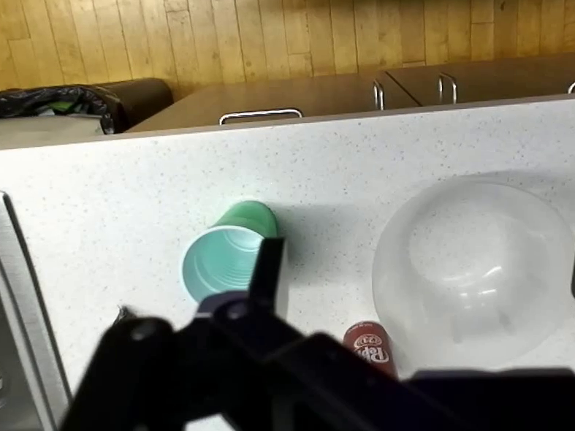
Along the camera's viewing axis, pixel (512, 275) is 58.4 centimeters out.
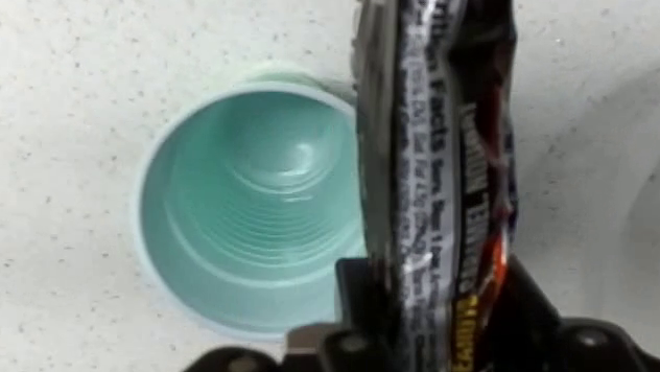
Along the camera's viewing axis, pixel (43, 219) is 37.3 centimeters out.
